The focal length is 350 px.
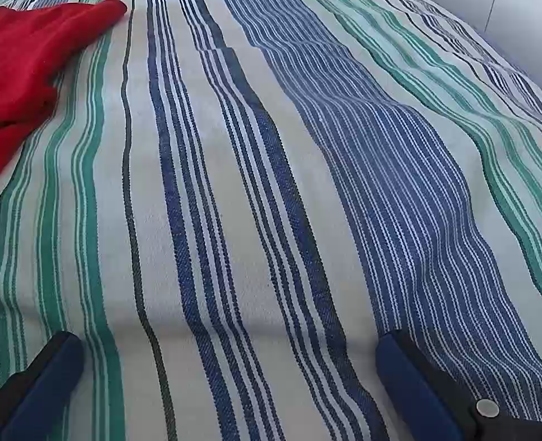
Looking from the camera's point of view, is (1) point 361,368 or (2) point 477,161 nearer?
(1) point 361,368

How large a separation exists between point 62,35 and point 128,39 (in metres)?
0.045

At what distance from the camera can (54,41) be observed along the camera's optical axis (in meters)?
0.163

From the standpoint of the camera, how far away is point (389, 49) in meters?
0.180

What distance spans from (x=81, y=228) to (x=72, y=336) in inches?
1.44

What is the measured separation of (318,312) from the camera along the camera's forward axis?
95 millimetres

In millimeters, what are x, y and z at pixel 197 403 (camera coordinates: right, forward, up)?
(-18, 78, -46)

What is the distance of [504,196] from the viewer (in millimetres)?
117

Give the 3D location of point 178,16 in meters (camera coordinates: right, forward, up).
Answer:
(-0.060, 0.204, 0.143)

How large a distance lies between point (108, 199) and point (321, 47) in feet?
0.458

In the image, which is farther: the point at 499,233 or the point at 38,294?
the point at 499,233

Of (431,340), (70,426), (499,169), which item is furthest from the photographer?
(499,169)

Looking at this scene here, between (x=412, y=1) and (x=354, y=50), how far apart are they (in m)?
0.144

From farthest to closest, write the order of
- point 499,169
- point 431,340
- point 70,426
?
point 499,169
point 431,340
point 70,426

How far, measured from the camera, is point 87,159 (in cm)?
12.0

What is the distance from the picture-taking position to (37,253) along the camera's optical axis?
3.71 inches

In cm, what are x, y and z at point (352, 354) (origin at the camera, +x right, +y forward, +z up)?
(2.4, 9.2, -3.7)

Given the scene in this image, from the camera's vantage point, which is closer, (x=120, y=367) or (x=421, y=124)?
(x=120, y=367)

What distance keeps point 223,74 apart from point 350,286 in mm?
114

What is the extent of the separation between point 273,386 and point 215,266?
3.8cm

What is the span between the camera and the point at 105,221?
103mm

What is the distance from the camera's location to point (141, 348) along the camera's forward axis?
84 millimetres

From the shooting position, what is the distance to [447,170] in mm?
123
